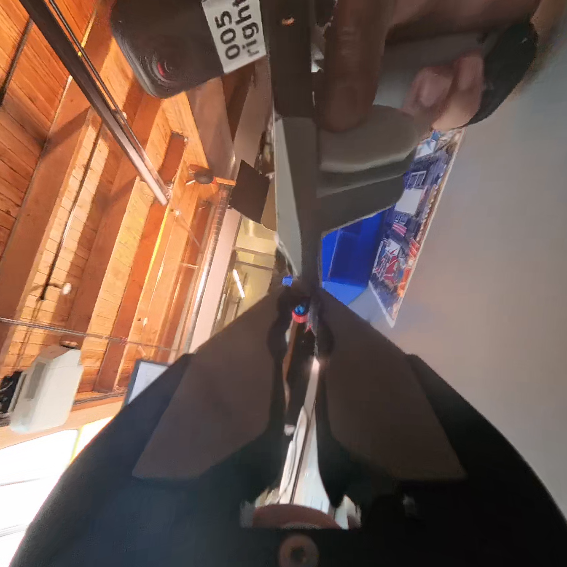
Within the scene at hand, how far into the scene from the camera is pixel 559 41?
0.503 feet

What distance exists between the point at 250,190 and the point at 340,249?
5.700 ft

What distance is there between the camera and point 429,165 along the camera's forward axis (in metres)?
0.29

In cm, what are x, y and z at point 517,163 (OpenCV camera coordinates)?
(11.0, -5.5, 15.8)

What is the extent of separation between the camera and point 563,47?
0.15 metres

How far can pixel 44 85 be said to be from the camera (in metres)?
3.58

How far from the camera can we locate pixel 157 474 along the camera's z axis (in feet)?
0.21

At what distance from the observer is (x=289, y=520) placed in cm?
12.6

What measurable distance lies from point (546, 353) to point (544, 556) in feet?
0.26

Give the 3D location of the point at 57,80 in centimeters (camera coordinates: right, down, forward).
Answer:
(-218.4, -194.4, 372.9)

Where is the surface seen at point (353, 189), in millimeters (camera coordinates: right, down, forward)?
(35, -43, 166)

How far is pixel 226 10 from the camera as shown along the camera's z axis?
187mm

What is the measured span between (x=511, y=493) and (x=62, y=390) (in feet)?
12.42

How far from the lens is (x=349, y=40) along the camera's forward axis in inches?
5.64

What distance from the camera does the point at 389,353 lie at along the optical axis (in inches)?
3.60
